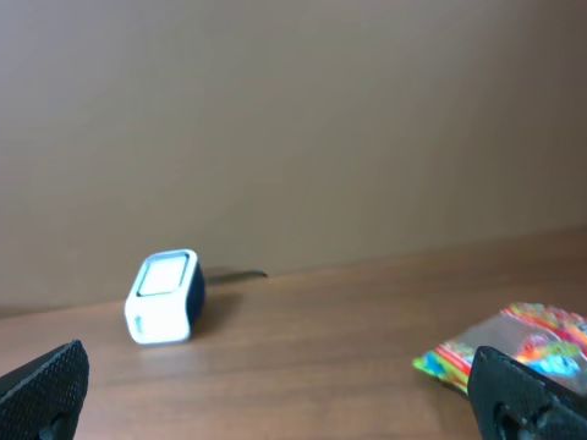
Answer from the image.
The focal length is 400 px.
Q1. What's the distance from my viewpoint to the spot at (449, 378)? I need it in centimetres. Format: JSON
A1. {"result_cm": 35}

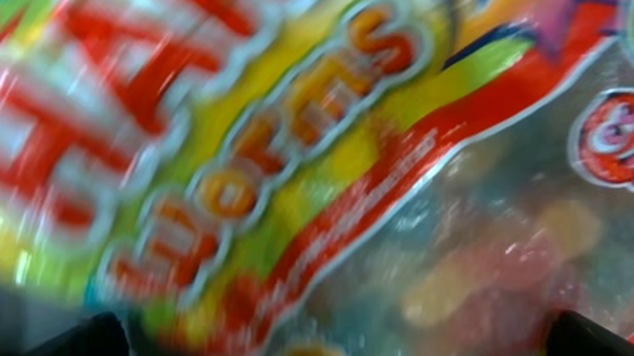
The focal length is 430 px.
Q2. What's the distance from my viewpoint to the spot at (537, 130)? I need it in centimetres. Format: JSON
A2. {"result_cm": 8}

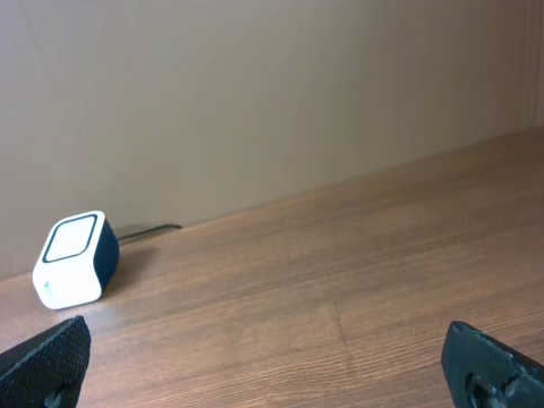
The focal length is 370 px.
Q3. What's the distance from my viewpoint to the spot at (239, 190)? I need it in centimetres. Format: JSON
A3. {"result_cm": 64}

